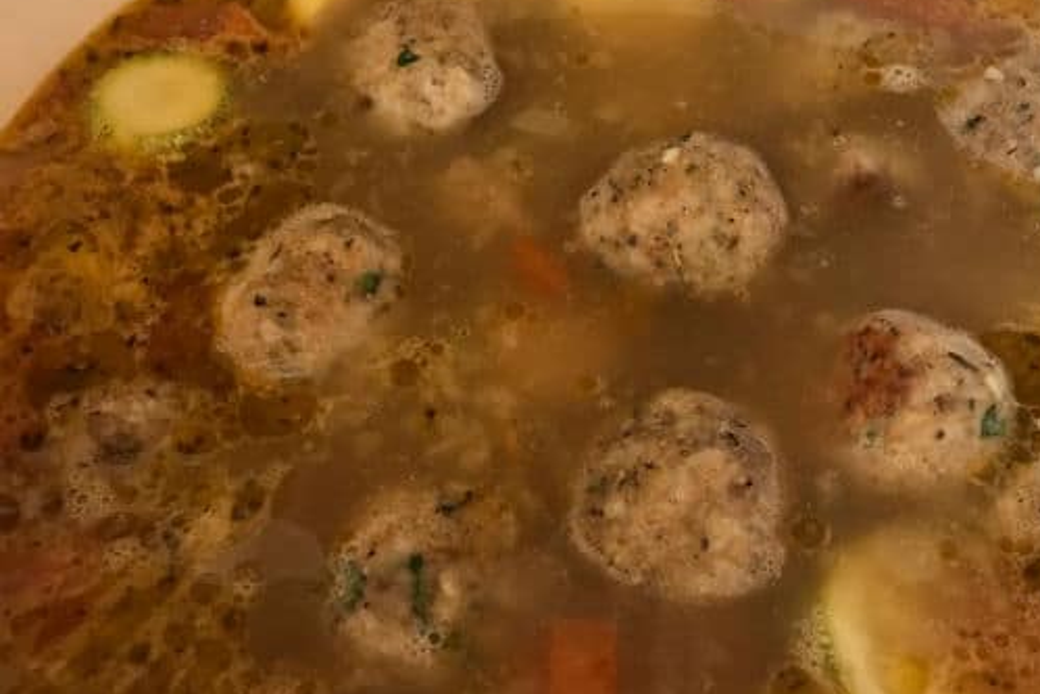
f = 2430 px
From where the picture was taken, the zucchini slice at x=947, y=670 is about 43.4 centimetres away.
Comparing the meatball at x=682, y=501 with the spot at pixel x=105, y=3, the object at greater depth is the spot at pixel x=105, y=3.
The spot at pixel x=390, y=378 lies at roughly 47.4 centimetres from the camera.
